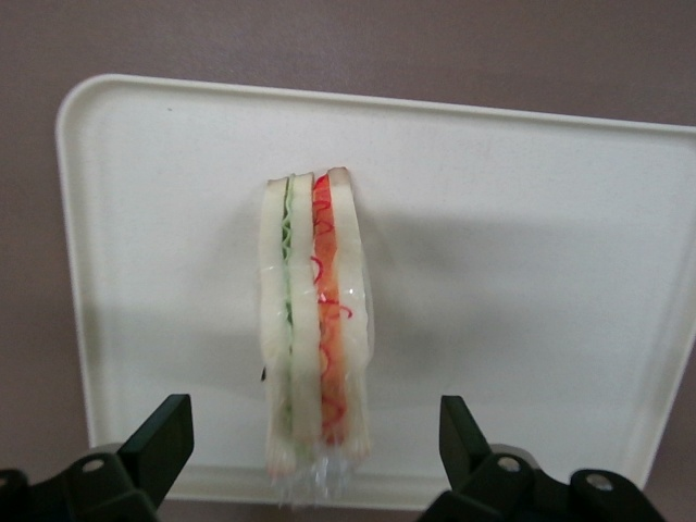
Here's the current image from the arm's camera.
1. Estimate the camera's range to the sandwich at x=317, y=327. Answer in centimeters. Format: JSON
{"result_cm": 18.2}
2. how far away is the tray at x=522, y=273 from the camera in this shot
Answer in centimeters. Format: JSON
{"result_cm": 25.7}
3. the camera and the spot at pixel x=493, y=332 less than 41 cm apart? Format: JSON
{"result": true}
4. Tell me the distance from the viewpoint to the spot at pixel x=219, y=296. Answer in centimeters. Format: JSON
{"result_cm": 25.6}
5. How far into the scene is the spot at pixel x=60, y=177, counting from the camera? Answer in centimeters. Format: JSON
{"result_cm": 23.6}
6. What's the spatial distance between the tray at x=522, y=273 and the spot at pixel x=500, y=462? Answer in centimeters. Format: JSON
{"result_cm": 17.2}
